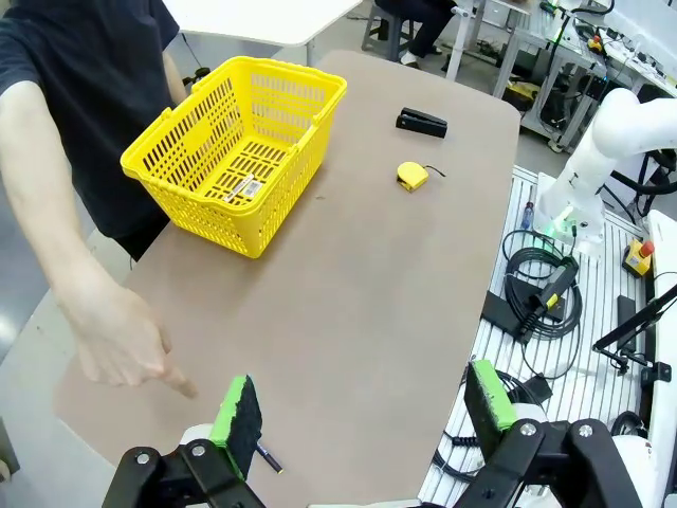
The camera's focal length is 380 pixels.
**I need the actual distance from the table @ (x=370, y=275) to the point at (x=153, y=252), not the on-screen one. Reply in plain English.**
The 3D distance between the table @ (x=370, y=275) and the point at (x=153, y=252) comes to 40.1cm.

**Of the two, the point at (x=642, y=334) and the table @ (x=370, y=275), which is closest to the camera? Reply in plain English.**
The nearer to the camera, of the point at (x=642, y=334) and the table @ (x=370, y=275), is the table @ (x=370, y=275).

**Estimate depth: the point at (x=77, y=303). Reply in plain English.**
In this image, the depth of the point at (x=77, y=303) is roughly 29.8cm.

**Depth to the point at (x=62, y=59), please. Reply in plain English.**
The point at (x=62, y=59) has a depth from the camera of 40.2cm.

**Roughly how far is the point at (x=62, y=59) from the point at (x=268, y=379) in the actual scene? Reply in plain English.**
Taking depth into account, the point at (x=62, y=59) and the point at (x=268, y=379) are 59.6cm apart.

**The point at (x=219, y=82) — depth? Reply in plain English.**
The point at (x=219, y=82) lies at roughly 64.6cm from the camera.

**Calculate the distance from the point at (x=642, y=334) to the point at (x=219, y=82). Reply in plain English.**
In the real scene, the point at (x=642, y=334) and the point at (x=219, y=82) are separated by 117.3cm, point to point.

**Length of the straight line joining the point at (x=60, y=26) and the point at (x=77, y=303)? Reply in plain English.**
The straight-line distance between the point at (x=60, y=26) and the point at (x=77, y=303) is 44.1cm.

